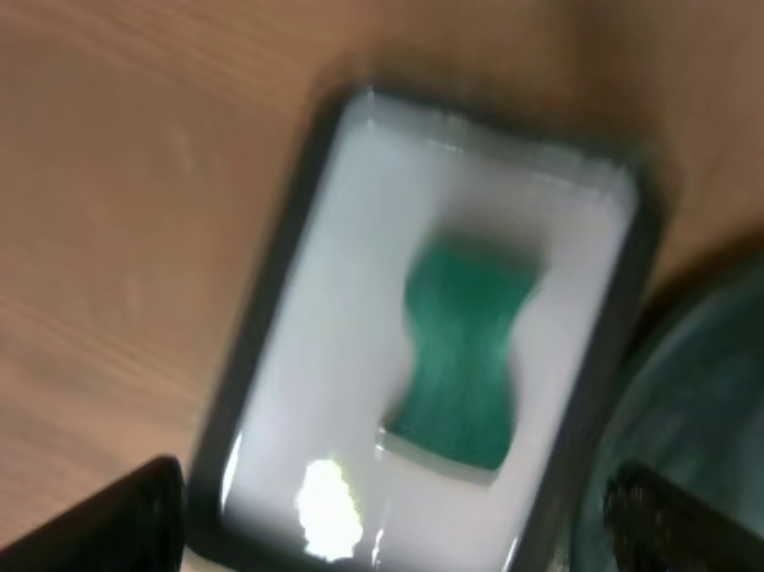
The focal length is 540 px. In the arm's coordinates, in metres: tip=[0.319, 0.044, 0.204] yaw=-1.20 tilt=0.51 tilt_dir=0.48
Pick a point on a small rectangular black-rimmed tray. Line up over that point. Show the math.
Small rectangular black-rimmed tray: at (278, 330)
Where the gripper would land: (417, 379)
Error right in the picture ≈ -0.083 m
Error up in the picture ≈ 0.026 m
Picture right, in the arm's axes = (cos(yaw), sin(yaw)) = (cos(-1.20), sin(-1.20)) = (0.362, -0.932)
Picture up, in the arm's axes = (-sin(yaw), cos(yaw)) = (0.932, 0.362)
Move = error right · picture right + error up · picture up = -0.083 · (0.362, -0.932) + 0.026 · (0.932, 0.362) = (-0.006, 0.087) m
New position = tip + move = (0.319, 0.044) + (-0.006, 0.087) = (0.313, 0.131) m
Length of the move = √((-0.006)² + 0.087²) = 0.087 m
Lined up before moving (within 0.02 m)? 0.087 ≥ 0.02, so no
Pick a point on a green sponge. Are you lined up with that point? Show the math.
Green sponge: at (466, 353)
Where the gripper would land: (417, 379)
Error right in the picture ≈ 0.025 m
Error up in the picture ≈ 0.015 m
Picture right, in the arm's axes = (cos(yaw), sin(yaw)) = (cos(-1.20), sin(-1.20)) = (0.362, -0.932)
Picture up, in the arm's axes = (-sin(yaw), cos(yaw)) = (0.932, 0.362)
Move = error right · picture right + error up · picture up = 0.025 · (0.362, -0.932) + 0.015 · (0.932, 0.362) = (0.023, -0.018) m
New position = tip + move = (0.319, 0.044) + (0.023, -0.018) = (0.342, 0.026) m
Length of the move = √(0.023² + (-0.018)²) = 0.029 m
Lined up (within 0.02 m)? 0.029 ≥ 0.02, so no
